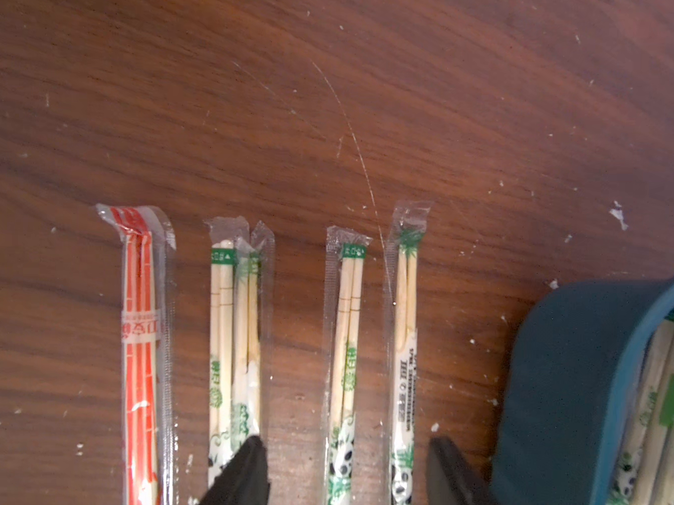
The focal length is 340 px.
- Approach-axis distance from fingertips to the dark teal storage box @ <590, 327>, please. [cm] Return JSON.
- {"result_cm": 4.0}
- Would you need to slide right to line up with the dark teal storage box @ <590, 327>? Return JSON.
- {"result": true}
